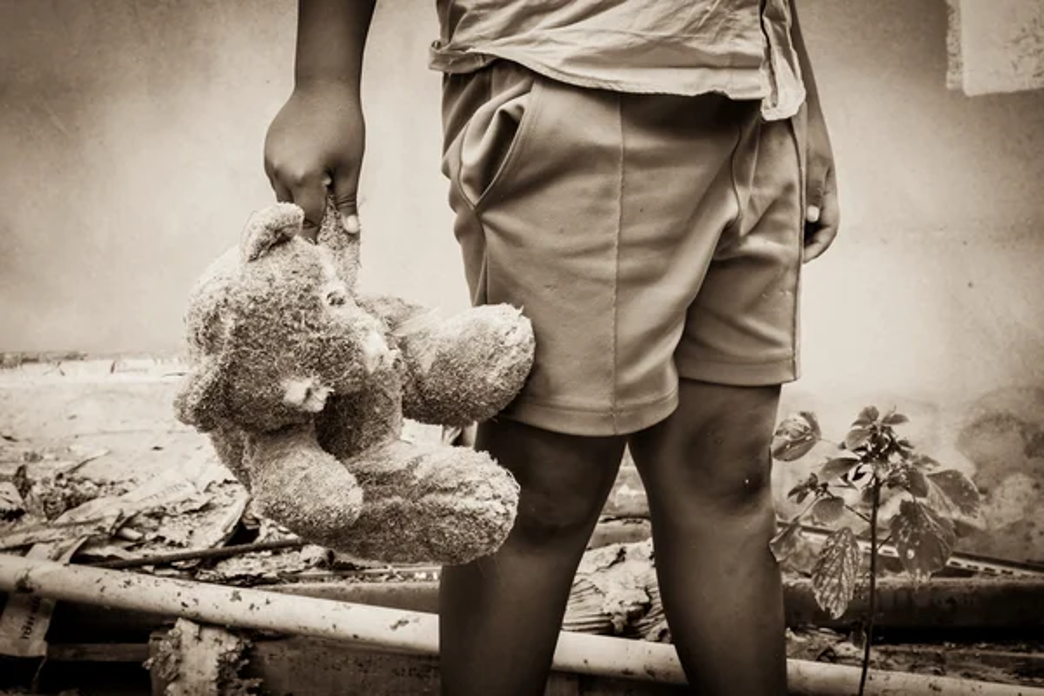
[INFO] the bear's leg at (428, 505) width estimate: 8.7 centimeters
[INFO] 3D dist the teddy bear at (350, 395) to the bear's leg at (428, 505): 10.3 centimeters
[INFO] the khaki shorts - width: 31.6 centimeters
